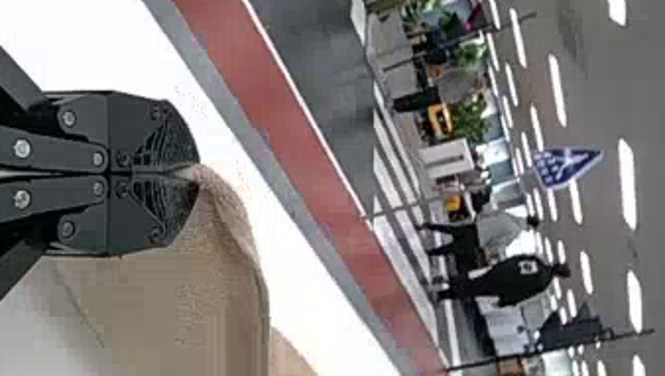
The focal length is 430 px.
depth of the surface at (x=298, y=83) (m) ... 3.43
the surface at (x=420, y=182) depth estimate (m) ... 7.83
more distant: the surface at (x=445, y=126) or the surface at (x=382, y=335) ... surface at (x=445, y=126)
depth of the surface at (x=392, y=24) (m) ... 9.42
